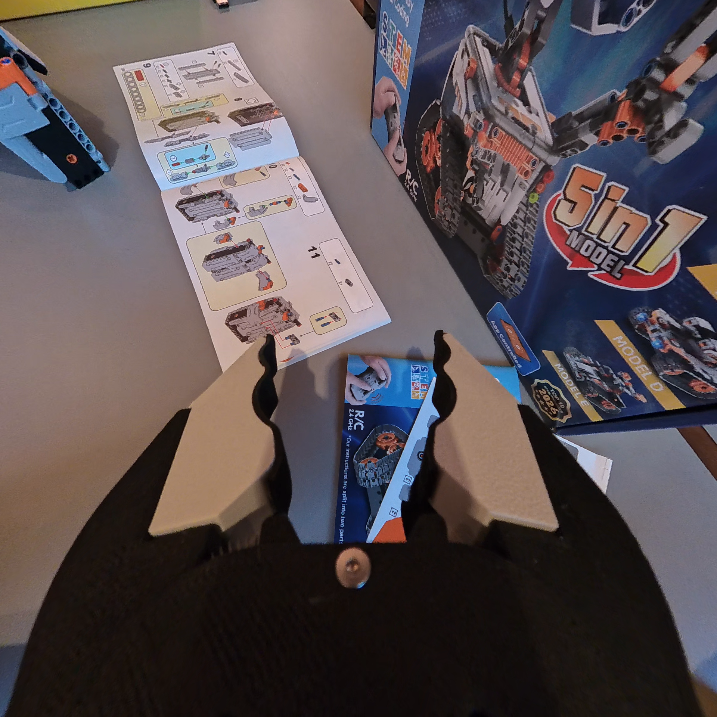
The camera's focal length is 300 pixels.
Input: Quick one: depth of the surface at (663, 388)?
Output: Approximately 0.130 meters
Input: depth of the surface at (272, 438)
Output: Approximately 0.079 meters
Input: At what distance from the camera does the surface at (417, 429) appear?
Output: Approximately 0.202 meters
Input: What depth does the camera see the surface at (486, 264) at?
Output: Approximately 0.207 meters
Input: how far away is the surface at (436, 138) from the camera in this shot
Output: Approximately 0.206 meters
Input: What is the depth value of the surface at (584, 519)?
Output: Approximately 0.061 meters
